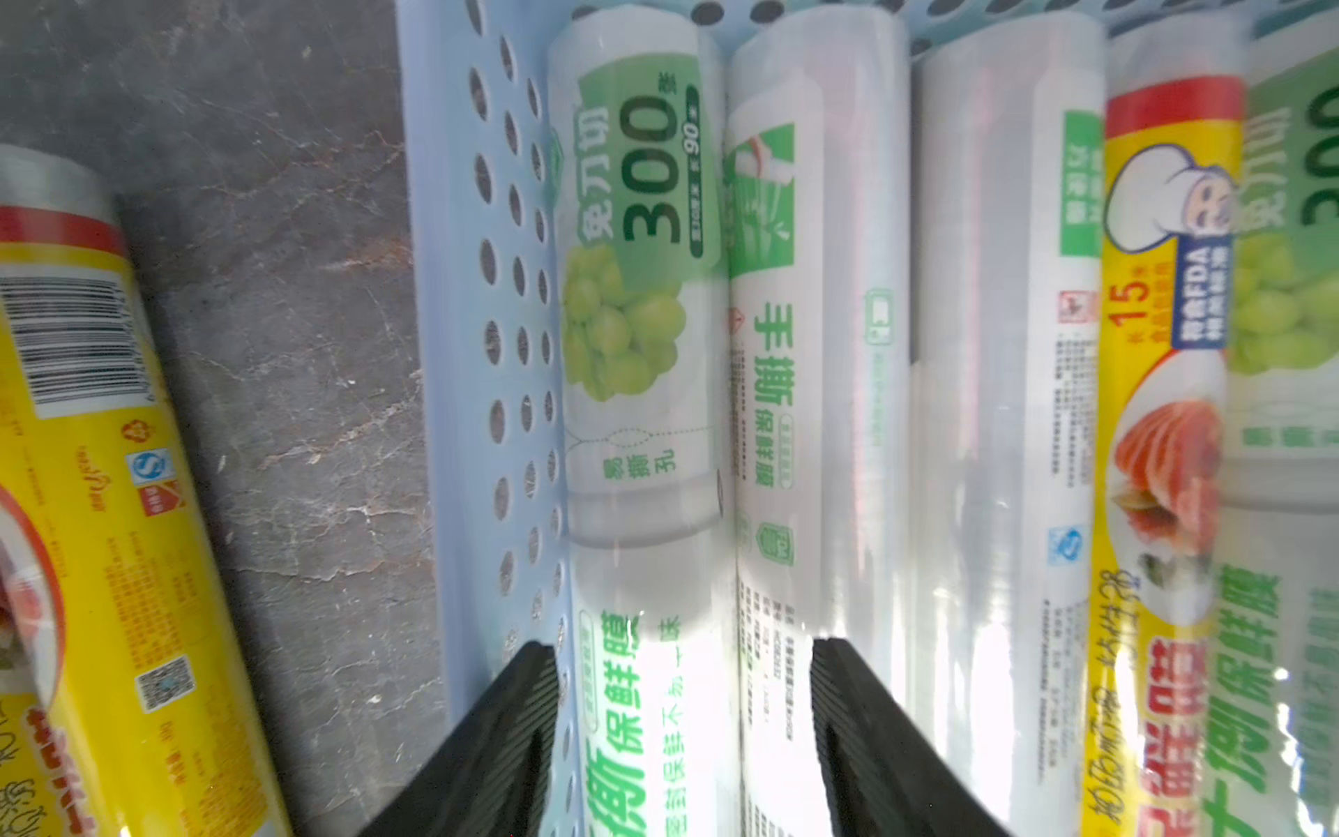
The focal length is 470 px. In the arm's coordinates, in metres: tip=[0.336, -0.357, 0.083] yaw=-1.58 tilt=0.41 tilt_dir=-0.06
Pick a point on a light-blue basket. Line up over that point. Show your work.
Light-blue basket: at (471, 44)
Where the gripper would land: (671, 619)
Gap right in the picture ≈ -0.036 m
Gap up in the picture ≈ 0.114 m
Picture right, in the arm's axes = (cos(yaw), sin(yaw)) = (cos(-1.58), sin(-1.58)) = (-0.009, -1.000)
Picture up, in the arm's axes = (-sin(yaw), cos(yaw)) = (1.000, -0.009)
Move = gap right × picture right + gap up × picture up = -0.036 × (-0.009, -1.000) + 0.114 × (1.000, -0.009) = (0.114, 0.035) m
Goal = tip + move = (0.336, -0.357) + (0.114, 0.035) = (0.450, -0.322) m
Length of the move = √(0.114² + 0.035²) = 0.119 m
Lined up to begin with (within 0.02 m)? 0.119 ≥ 0.02, so no
